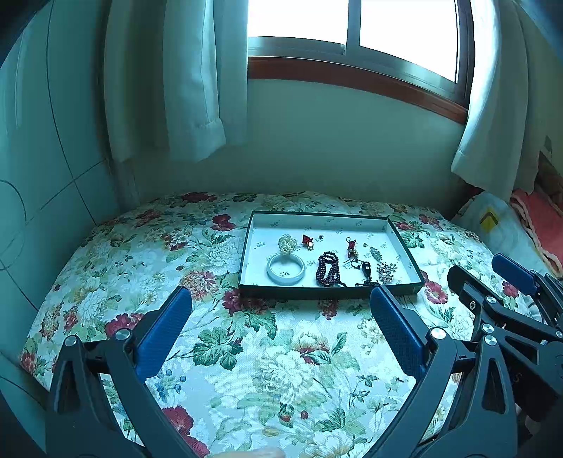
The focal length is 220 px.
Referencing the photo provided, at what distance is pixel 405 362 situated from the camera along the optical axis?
0.067m

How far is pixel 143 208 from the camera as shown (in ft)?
1.873

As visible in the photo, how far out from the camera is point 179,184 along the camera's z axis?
668 mm

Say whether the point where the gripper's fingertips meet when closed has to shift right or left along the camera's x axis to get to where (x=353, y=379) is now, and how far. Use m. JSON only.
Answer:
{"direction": "right", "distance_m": 0.097}

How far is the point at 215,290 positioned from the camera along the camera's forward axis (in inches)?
13.66

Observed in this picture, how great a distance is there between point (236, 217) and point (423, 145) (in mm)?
684

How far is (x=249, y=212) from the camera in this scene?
0.579 metres

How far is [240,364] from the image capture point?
0.246 metres

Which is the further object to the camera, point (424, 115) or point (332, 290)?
point (424, 115)

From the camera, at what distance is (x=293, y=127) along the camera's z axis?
1.972ft

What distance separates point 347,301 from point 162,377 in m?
0.313

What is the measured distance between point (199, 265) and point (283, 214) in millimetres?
217

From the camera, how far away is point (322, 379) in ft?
0.761

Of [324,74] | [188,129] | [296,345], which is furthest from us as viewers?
[324,74]

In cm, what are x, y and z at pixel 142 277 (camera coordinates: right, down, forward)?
(-26.8, 9.6, 34.9)

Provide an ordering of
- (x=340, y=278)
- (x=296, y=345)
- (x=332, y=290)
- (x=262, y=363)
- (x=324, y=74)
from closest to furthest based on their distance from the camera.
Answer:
(x=262, y=363) < (x=296, y=345) < (x=332, y=290) < (x=340, y=278) < (x=324, y=74)

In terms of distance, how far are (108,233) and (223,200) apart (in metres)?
0.355

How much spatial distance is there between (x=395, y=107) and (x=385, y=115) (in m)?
0.051

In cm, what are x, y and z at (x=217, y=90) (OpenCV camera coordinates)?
(-15.4, -32.9, 43.1)

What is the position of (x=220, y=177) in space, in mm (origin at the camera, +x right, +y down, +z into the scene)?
(-194, -158, 659)

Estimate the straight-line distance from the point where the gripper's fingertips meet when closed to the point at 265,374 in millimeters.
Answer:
192

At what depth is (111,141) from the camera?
0.452m

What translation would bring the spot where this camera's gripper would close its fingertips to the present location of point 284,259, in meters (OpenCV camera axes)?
(0.006, 0.027, 0.282)

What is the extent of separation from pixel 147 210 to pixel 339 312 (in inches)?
22.75

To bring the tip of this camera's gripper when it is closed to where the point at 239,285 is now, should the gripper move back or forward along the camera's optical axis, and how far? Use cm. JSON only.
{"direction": "forward", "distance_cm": 18.7}

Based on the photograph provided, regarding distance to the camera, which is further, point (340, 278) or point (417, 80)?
point (417, 80)

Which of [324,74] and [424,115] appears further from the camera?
[424,115]
